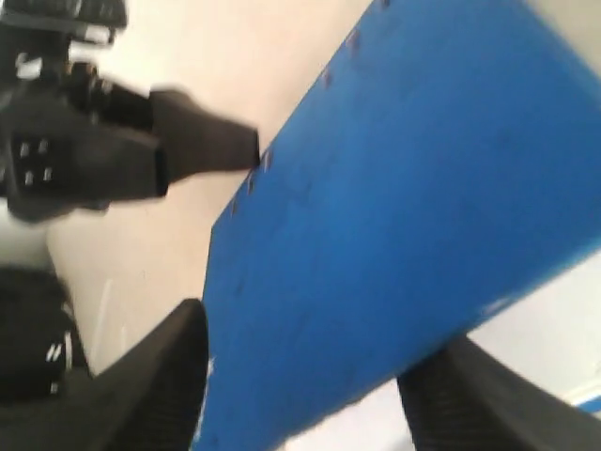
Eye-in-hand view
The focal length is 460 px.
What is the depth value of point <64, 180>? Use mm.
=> around 180mm
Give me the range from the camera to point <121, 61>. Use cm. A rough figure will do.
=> around 58cm
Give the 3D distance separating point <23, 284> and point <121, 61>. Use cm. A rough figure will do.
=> around 30cm
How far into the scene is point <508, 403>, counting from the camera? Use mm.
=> around 70mm
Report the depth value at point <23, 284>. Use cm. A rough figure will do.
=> around 58cm
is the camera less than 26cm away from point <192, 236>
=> no
